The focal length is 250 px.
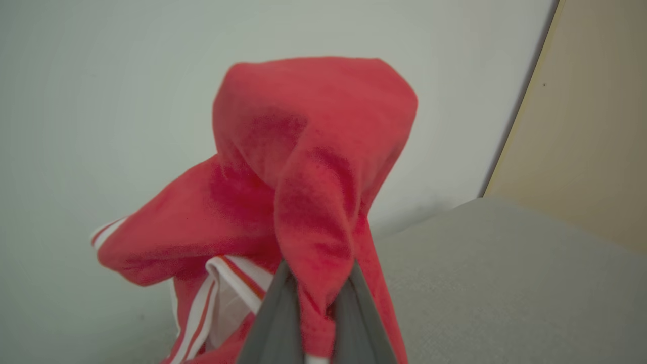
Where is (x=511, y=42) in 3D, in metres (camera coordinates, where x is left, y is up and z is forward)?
(-0.453, 0.381, 0.563)

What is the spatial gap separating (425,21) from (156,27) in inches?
15.20

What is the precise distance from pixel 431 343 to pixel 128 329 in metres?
0.41

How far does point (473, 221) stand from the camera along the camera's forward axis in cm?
45.4

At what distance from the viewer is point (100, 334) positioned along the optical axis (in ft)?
1.06

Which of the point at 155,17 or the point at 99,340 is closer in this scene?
the point at 155,17

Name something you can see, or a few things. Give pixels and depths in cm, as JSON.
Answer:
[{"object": "sofa", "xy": [505, 282], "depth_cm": 30.2}]

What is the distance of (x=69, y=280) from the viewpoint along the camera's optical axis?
27.2 centimetres

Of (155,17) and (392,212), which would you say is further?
(392,212)

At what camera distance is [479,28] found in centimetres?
47.1

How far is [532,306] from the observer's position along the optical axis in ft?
0.88

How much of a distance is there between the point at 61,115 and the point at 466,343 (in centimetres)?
42.5

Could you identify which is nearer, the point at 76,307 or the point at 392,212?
the point at 76,307

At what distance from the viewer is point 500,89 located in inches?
25.15

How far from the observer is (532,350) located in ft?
0.71

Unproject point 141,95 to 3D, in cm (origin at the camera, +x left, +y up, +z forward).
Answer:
(17.9, 10.5, 23.8)

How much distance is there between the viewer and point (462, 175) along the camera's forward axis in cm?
74.7

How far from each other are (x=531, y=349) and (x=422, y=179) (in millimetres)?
447
